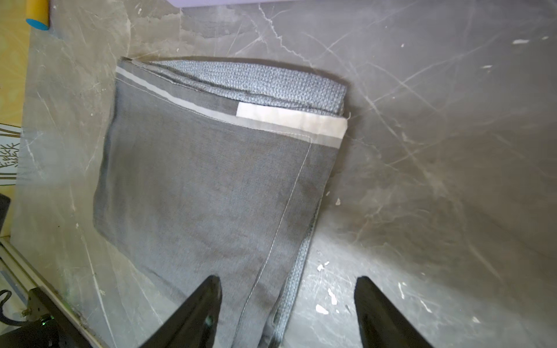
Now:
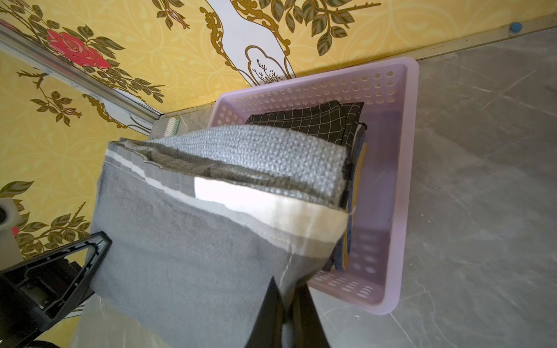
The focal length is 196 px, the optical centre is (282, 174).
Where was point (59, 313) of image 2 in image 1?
moved
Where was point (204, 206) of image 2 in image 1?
moved
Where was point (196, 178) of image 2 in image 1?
moved
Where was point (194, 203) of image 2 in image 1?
moved
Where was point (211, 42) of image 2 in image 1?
out of view
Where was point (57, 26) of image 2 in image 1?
out of view
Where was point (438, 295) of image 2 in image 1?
out of view
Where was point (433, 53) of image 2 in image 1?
out of view
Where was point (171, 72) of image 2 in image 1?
out of view
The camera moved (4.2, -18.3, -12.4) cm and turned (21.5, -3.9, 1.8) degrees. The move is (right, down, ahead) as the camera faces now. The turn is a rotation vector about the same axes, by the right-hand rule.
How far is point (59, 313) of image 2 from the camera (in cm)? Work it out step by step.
Same point in image 1: it moved, so can't triangulate
Depth by eye ≈ 20.2 cm
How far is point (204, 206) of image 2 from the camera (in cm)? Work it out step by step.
Same point in image 1: it moved, so can't triangulate
Depth by eye ≈ 12.0 cm
